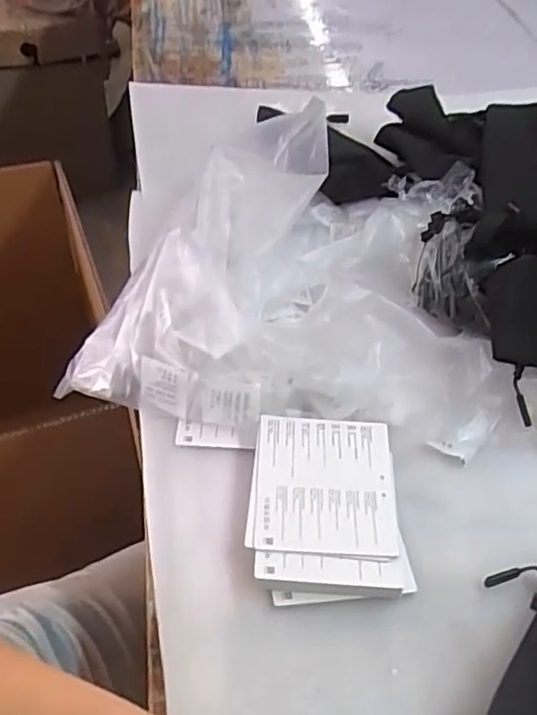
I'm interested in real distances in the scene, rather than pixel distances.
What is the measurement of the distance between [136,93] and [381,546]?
0.68 meters

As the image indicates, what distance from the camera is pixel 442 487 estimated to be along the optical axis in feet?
1.47

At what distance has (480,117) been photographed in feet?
2.12

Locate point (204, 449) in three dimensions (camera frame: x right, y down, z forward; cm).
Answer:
(-4.6, 6.6, 45.8)

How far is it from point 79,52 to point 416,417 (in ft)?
5.20

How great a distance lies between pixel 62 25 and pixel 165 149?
955 millimetres

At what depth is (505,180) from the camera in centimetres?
55.4

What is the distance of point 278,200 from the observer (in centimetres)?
56.8

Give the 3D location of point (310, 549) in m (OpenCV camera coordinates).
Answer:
(0.026, 0.118, 0.390)

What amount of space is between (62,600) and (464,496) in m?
0.30

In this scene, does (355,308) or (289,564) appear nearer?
(289,564)

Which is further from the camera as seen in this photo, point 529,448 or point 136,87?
point 136,87

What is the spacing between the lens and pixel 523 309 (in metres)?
0.49

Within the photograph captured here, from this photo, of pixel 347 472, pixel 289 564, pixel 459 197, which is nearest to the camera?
pixel 289 564

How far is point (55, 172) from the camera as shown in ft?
3.14

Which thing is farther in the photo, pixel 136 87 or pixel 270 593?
pixel 136 87

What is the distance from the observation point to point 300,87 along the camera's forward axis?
0.84 meters

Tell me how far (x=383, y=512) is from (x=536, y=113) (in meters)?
0.41

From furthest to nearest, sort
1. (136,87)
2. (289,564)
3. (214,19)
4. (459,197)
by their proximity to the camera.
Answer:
1. (214,19)
2. (136,87)
3. (459,197)
4. (289,564)

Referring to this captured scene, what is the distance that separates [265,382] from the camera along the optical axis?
1.494 feet

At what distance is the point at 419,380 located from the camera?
455 mm

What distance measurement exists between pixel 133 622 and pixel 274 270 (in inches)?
11.30

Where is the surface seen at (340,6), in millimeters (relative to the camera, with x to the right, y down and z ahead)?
(112, -549, 1015)
